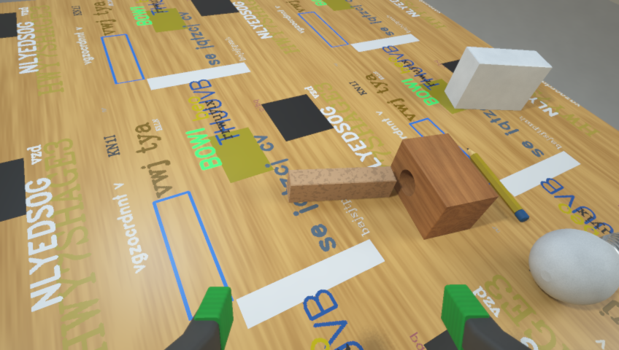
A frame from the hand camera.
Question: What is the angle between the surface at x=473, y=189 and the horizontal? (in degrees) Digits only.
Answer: 0

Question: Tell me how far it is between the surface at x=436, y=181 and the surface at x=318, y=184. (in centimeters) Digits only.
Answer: 9.7

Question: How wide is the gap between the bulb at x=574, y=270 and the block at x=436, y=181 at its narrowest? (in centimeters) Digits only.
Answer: 4.3

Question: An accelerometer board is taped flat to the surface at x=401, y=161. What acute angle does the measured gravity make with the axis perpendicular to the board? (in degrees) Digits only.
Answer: 90

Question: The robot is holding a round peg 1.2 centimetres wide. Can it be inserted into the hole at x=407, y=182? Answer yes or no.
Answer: yes

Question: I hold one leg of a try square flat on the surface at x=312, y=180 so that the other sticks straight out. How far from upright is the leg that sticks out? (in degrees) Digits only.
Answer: 2

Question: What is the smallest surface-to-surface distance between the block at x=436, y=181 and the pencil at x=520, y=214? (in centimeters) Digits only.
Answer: 5.3

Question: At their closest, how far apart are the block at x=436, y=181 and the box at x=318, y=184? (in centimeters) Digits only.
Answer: 0.8

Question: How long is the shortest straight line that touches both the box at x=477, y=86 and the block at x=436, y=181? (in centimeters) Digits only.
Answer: 12.4

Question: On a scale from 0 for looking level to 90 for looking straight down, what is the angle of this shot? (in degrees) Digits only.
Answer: 49

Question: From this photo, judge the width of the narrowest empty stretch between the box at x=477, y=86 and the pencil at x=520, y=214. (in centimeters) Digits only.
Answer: 7.7

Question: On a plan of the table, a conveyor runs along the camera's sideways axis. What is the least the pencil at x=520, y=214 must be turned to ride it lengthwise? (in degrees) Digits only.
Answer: 73

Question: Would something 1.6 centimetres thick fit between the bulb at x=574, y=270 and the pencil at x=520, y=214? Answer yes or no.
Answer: yes

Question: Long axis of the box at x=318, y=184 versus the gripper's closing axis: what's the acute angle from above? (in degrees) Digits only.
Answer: 9

